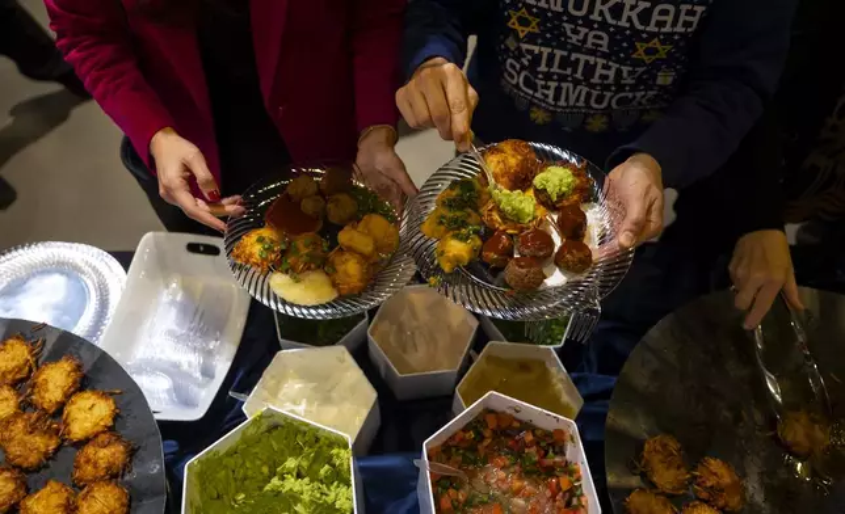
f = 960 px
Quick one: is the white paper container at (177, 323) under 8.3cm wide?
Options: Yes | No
No
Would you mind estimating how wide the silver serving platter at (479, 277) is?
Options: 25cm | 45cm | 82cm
25cm
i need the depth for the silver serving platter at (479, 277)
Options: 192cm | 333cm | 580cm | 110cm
110cm
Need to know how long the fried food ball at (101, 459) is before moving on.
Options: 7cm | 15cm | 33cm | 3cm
7cm
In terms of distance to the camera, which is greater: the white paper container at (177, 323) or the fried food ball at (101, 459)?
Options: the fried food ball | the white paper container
the white paper container
